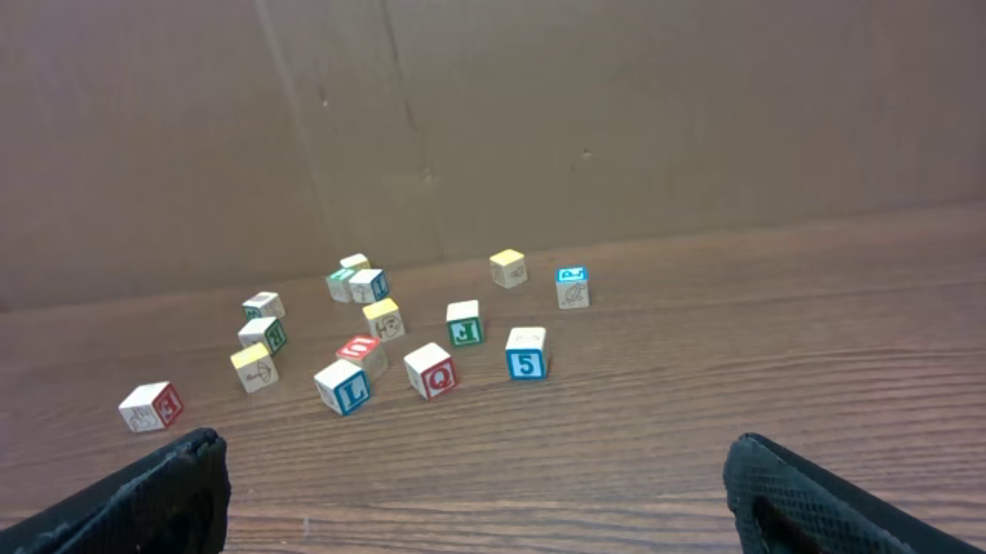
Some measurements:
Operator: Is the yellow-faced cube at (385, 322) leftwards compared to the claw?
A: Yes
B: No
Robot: A
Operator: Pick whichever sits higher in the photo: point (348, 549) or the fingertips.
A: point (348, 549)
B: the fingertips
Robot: B
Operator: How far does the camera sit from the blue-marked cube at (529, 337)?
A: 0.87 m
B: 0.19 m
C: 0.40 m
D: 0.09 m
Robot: C
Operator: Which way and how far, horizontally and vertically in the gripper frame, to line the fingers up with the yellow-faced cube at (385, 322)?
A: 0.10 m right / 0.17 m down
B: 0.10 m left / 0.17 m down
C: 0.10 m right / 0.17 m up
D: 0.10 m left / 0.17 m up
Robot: B
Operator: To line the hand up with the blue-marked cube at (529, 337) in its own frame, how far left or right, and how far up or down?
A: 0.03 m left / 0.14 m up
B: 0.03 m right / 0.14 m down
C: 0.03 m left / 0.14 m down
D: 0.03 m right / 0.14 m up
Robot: B
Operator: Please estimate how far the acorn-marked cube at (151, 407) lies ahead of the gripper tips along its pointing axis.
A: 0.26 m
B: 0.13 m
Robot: A
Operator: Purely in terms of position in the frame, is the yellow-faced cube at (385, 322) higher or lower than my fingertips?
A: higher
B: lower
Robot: A
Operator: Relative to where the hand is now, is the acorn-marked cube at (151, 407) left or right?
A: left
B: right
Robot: A
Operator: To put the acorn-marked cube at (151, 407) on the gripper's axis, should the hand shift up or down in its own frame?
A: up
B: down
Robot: B
